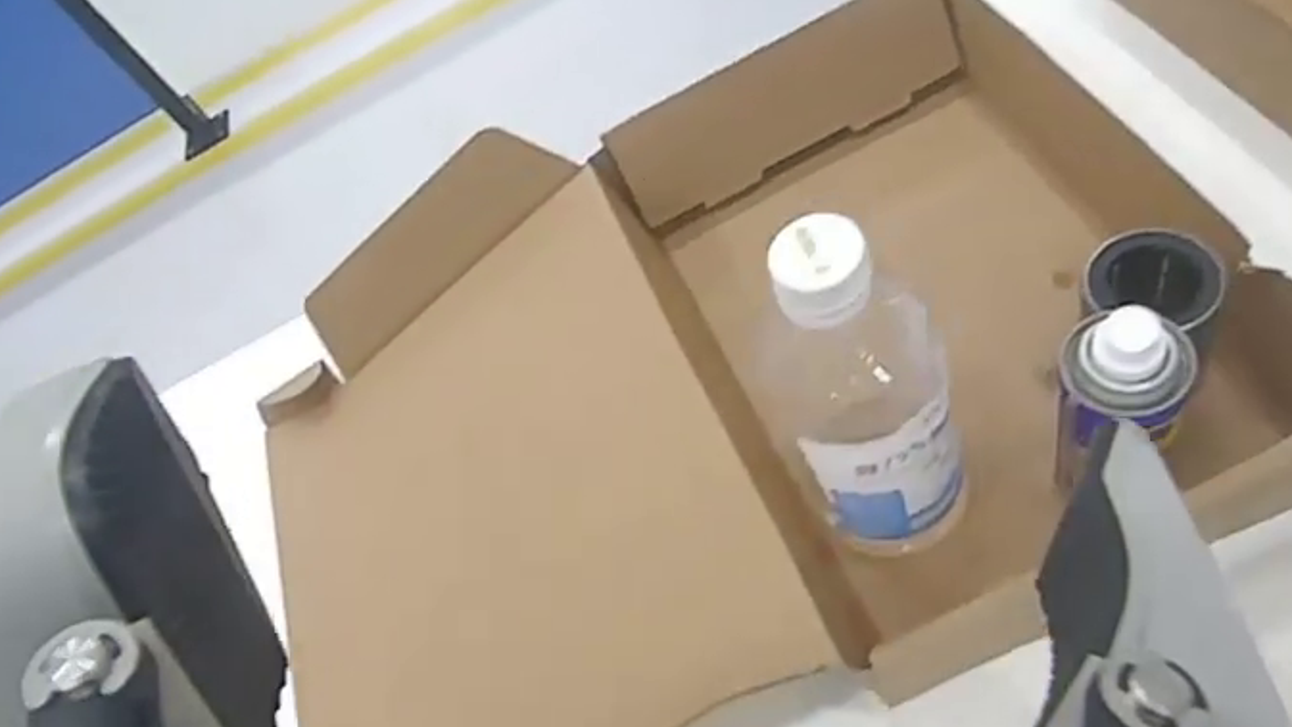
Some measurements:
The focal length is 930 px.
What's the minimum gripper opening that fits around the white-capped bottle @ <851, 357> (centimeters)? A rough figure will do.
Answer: 6
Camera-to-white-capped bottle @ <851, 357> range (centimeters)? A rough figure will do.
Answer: 30
